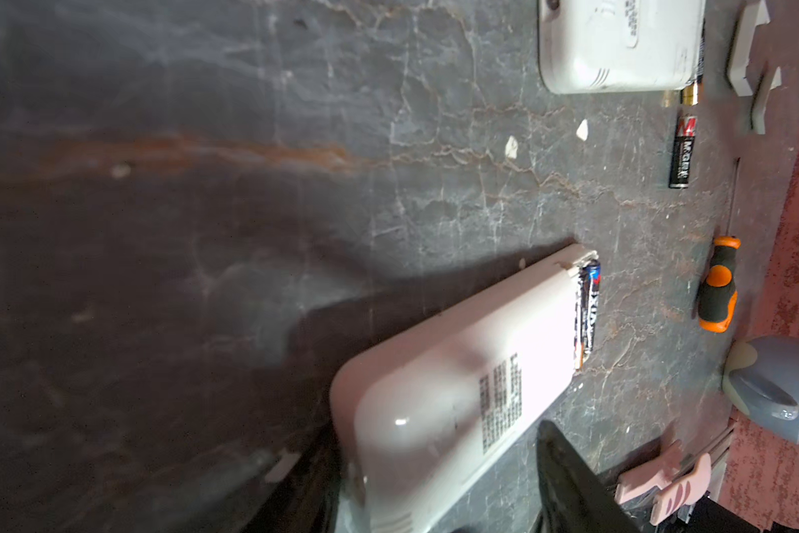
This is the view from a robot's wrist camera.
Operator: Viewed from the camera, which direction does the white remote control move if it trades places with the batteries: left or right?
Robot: Right
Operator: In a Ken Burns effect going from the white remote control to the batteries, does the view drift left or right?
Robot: Right
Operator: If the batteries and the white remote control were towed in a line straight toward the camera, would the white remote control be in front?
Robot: Yes
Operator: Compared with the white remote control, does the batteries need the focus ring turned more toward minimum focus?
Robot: No
